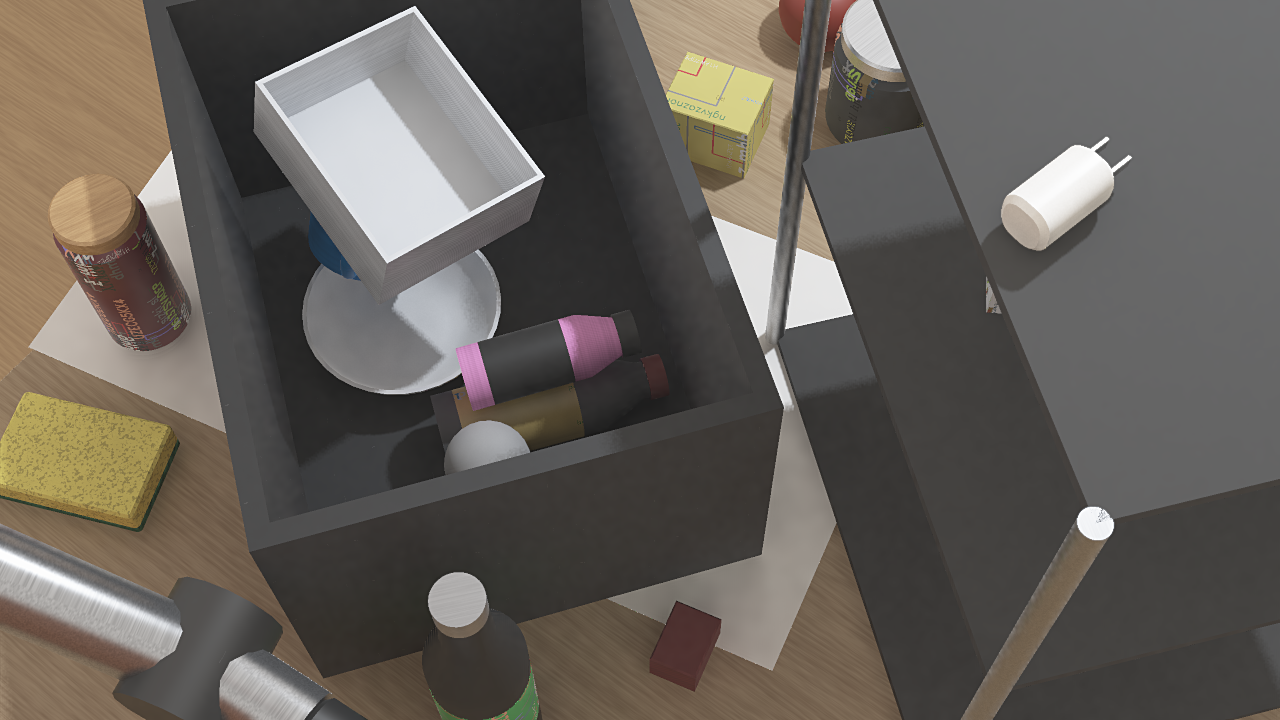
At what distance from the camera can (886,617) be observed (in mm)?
1069

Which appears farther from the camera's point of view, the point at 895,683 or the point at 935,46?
the point at 895,683

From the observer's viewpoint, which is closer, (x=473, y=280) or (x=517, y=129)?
(x=473, y=280)

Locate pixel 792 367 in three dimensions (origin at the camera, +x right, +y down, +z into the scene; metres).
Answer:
(0.108, 0.005, 1.158)

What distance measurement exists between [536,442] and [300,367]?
0.627 ft

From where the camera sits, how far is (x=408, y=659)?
1066 millimetres

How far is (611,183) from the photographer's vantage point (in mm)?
1240

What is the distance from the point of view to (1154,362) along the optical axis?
66.5 cm

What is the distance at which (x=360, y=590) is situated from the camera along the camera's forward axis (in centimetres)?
95.4

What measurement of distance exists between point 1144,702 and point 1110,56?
1.570 feet

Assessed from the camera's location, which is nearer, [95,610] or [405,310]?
[95,610]

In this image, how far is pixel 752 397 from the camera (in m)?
0.908

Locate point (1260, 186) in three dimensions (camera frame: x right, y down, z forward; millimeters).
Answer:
(268, -75, 705)

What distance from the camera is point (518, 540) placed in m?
0.958

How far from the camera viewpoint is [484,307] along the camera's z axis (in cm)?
116.7

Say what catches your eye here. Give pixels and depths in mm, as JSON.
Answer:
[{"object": "jar", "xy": [119, 261], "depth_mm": 1072}, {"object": "sponge", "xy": [84, 461], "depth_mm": 1108}]

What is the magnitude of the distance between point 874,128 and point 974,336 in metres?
0.335

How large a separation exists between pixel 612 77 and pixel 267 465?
362 mm
